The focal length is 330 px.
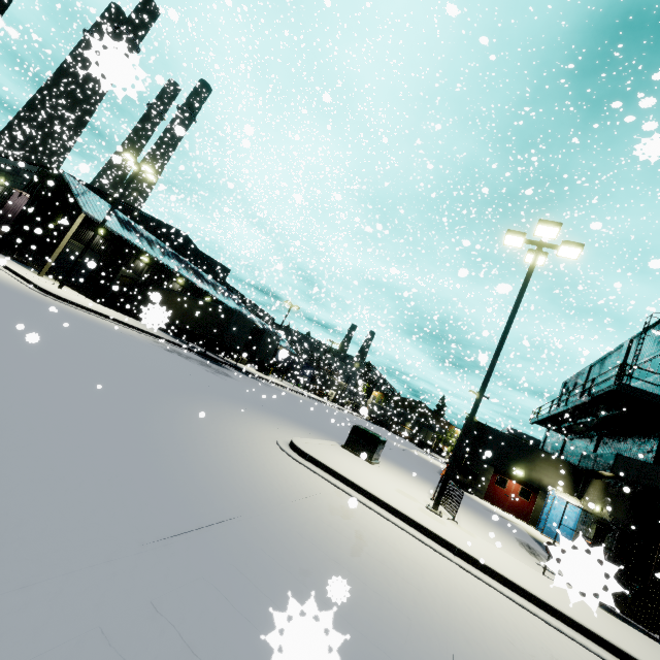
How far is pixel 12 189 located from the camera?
28484mm

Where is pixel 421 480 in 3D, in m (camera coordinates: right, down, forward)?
(4.52, 7.42, 16.33)

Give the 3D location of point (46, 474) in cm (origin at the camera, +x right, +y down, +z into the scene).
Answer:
(-301, 154, 350)

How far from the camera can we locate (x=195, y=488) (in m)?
4.80

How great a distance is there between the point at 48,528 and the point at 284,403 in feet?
65.8

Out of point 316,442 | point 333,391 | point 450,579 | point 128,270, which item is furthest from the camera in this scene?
point 333,391

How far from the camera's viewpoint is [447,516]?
34.7 feet

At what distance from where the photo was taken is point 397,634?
12.4ft

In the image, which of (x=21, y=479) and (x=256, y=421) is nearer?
(x=21, y=479)

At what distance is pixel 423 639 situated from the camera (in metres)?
3.91

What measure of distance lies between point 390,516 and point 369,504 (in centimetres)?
55

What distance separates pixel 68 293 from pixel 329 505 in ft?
74.1

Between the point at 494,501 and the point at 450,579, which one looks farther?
the point at 494,501

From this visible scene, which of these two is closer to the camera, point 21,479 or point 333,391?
point 21,479

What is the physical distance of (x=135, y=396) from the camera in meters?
7.75

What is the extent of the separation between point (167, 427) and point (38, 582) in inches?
181

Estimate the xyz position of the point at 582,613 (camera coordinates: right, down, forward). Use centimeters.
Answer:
(560, 628, 732)

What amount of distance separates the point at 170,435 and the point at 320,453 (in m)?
5.22

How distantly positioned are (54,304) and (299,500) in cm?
1587

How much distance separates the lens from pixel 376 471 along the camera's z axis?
12266 millimetres

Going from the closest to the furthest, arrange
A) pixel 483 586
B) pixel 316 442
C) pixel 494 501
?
pixel 483 586 < pixel 316 442 < pixel 494 501

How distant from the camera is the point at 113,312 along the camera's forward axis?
2322 cm

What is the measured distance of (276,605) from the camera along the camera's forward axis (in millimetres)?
3266
